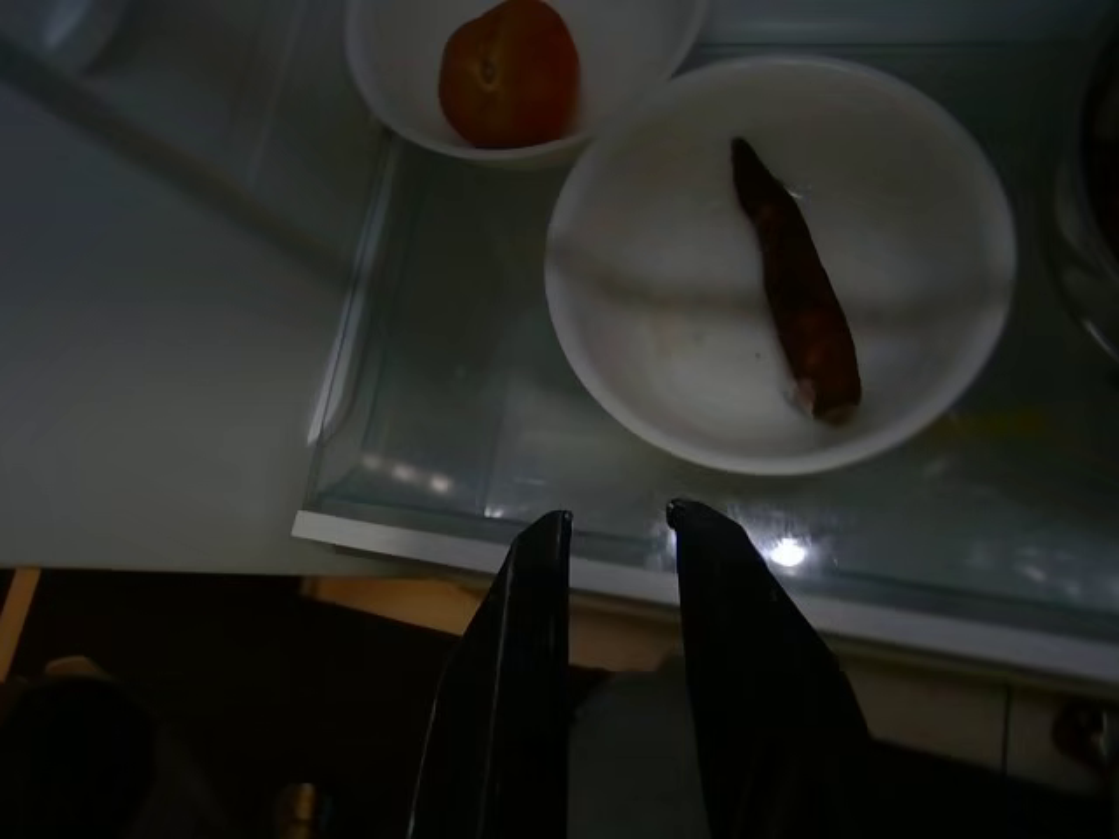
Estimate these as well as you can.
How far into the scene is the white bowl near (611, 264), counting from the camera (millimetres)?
279 mm

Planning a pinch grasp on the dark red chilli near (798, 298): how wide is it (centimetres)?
2.2 cm

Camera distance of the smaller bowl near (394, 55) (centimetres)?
30.9 cm

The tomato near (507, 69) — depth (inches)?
11.1 in

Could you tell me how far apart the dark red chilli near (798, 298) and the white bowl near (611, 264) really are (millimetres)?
72 mm

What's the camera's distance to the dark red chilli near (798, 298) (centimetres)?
26.1 cm

